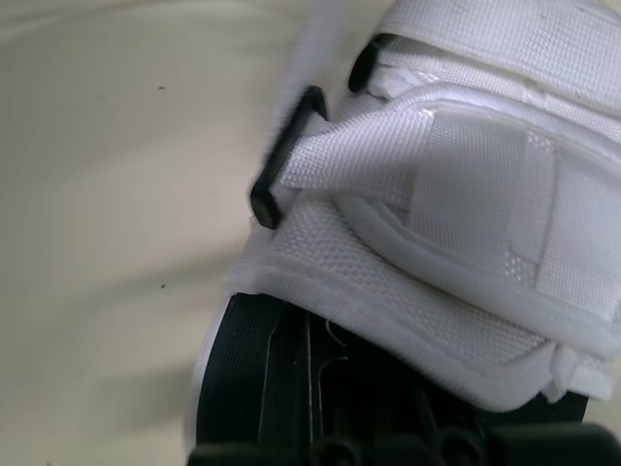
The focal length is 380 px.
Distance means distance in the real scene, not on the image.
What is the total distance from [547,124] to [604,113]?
1.2cm

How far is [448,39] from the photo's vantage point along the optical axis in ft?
0.240

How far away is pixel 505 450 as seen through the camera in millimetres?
54

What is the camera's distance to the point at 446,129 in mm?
69

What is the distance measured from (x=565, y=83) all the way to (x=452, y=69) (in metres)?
0.022

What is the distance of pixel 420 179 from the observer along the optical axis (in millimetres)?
68

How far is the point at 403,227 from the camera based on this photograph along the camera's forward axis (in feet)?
0.218

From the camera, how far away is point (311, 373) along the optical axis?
6.4 centimetres

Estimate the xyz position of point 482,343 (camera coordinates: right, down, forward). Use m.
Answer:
(0.029, 0.019, 0.064)

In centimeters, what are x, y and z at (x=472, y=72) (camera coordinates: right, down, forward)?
(3.1, -3.2, 7.4)

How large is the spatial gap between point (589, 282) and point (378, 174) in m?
0.043

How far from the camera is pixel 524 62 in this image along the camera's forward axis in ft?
0.240

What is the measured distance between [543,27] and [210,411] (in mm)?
104

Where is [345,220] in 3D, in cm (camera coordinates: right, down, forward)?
(0.6, -0.2, 6.7)

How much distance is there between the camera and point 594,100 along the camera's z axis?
0.073 m

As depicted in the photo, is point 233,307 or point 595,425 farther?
point 233,307

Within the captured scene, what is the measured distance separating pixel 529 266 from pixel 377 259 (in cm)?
2.7

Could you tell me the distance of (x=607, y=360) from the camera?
6.9 cm
